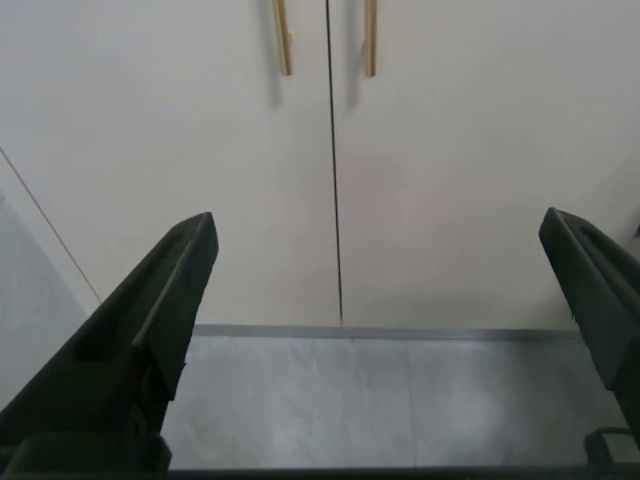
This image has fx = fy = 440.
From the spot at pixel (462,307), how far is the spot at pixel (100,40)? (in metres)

It comes to 0.55 m.

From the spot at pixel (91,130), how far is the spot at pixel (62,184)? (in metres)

It comes to 0.10 m.

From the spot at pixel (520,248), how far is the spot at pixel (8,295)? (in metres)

It comes to 0.64 m.

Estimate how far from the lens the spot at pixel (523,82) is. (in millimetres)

397 mm, roughly.

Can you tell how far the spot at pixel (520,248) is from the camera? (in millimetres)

Estimated at 548 mm.

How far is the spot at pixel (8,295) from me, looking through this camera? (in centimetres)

56 cm, roughly.

